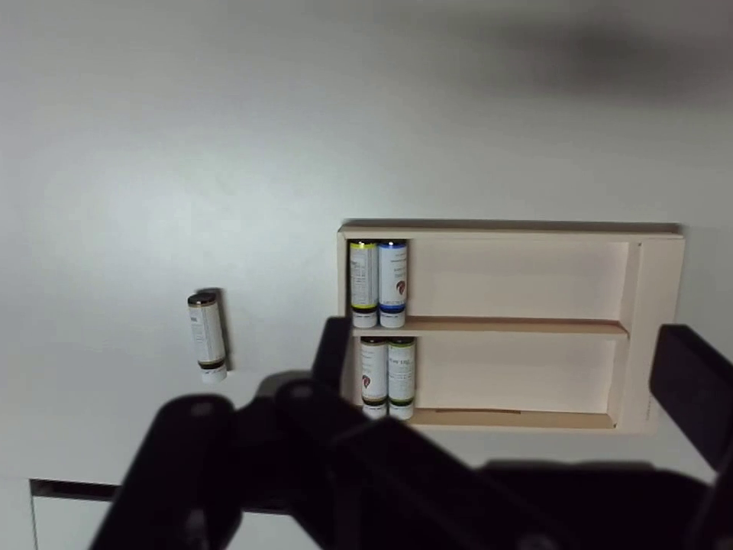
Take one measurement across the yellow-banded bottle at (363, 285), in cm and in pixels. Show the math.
Physical size ≈ 7.7 cm
Opposite edges: (363, 240), (363, 327)
Size in the image = 327 − 240 = 87 px
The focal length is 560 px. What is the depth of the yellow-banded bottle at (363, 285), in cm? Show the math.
Distance from the camera = focal length × physical size ÷ size in the image = 560 × 7.7 ÷ 87 = 49.6 cm
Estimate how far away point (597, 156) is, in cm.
46.7
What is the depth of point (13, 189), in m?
0.46
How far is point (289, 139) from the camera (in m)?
0.46
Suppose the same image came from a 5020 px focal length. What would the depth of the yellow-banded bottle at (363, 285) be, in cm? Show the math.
Distance from the camera = focal length × physical size ÷ size in the image = 5020 × 7.7 ÷ 87 = 444.3 cm
